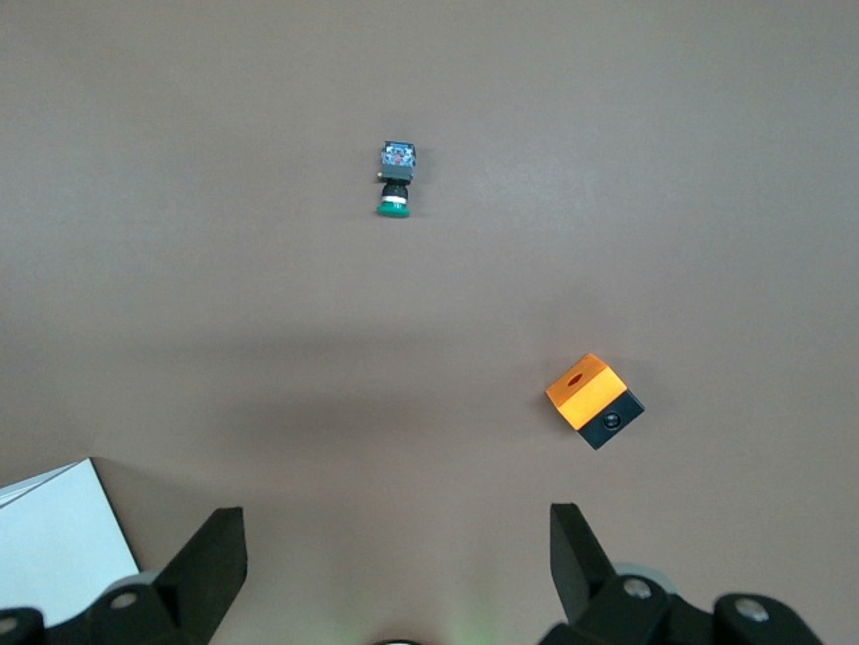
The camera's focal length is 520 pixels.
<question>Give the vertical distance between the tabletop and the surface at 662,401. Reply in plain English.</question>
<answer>The surface at 662,401 is 0.0 cm above the tabletop.</answer>
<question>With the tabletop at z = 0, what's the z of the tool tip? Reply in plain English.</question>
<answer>The fingertips are 46.8 cm off the tabletop.</answer>
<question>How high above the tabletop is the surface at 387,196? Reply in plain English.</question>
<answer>The surface at 387,196 is 2.5 cm above the tabletop.</answer>
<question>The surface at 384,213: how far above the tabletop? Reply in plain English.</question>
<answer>Relative to the tabletop, the height of the surface at 384,213 is 1.6 cm.</answer>
